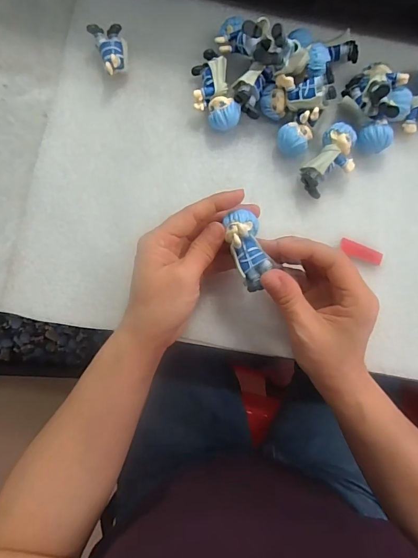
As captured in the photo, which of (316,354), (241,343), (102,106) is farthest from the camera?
(102,106)

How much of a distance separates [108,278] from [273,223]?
0.484 feet

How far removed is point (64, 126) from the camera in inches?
13.72

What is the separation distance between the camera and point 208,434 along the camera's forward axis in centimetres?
50.1

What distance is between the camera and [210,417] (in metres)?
0.507

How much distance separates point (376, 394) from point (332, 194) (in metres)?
0.171

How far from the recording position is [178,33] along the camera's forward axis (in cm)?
35.7

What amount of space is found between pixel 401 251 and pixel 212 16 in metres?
0.273

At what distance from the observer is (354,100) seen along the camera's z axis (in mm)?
329

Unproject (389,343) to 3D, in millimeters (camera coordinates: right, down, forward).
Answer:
(153, 55, 325)

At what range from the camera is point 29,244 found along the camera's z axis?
0.335m

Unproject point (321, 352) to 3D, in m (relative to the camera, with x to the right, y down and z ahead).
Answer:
(0.077, 0.051, 0.266)

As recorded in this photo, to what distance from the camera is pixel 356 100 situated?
327mm

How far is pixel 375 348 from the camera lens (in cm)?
32.6

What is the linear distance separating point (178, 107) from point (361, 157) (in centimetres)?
17.0

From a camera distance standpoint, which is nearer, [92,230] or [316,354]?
[316,354]

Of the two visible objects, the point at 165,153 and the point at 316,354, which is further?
the point at 165,153

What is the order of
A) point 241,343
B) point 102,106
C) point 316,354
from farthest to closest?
point 102,106 > point 241,343 > point 316,354

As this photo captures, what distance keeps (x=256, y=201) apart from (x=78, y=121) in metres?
0.173

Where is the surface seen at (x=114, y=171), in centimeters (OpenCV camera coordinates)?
(-8.2, -9.4, 34.4)

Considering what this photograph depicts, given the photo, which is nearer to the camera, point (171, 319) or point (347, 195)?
point (171, 319)

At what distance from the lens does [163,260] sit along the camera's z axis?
27.8cm

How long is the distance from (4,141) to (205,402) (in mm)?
370
